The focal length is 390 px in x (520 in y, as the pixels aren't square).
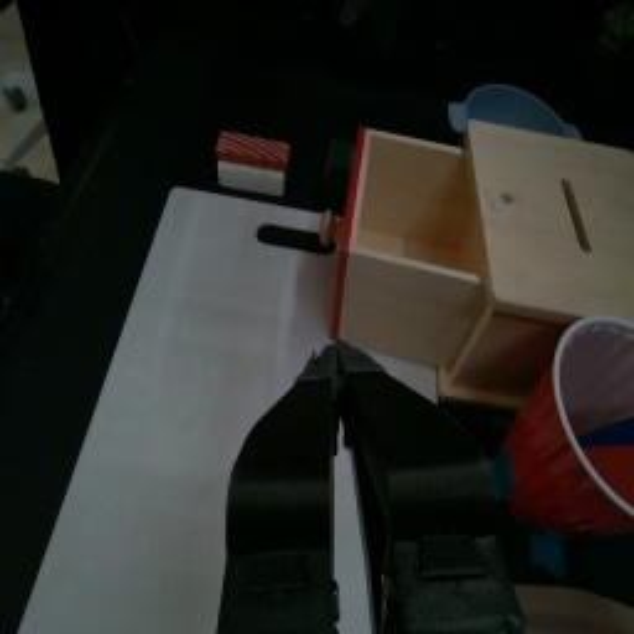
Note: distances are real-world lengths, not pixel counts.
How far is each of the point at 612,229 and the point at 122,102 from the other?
1.756 ft

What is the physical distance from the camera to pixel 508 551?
28.1 centimetres

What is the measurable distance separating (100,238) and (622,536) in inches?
19.43

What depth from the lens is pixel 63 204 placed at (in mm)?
400

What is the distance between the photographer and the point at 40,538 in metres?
0.25

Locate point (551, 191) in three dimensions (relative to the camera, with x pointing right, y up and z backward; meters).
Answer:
(0.177, 0.071, -0.290)

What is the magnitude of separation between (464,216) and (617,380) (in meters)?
0.15

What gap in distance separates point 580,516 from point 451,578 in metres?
0.22

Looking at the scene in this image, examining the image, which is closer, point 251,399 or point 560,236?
point 560,236

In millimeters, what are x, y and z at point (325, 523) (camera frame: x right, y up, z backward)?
(2, -28, -71)

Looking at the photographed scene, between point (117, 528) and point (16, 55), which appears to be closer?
point (117, 528)

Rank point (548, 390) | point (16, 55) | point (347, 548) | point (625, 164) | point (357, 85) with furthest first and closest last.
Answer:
point (16, 55) > point (357, 85) > point (625, 164) > point (347, 548) > point (548, 390)

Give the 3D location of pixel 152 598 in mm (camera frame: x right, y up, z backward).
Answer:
(-104, -133, -245)

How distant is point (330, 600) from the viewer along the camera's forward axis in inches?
2.66

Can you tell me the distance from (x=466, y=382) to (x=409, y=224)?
0.13m

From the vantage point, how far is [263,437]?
3.40 inches

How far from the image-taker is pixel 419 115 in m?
0.54

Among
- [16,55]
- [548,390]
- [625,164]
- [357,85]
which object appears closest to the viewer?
[548,390]

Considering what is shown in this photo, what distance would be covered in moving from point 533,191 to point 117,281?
1.174 feet

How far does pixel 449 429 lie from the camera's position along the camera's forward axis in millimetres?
86

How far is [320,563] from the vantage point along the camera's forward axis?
2.81 inches

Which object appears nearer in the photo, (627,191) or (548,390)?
(548,390)

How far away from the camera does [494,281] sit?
0.25m
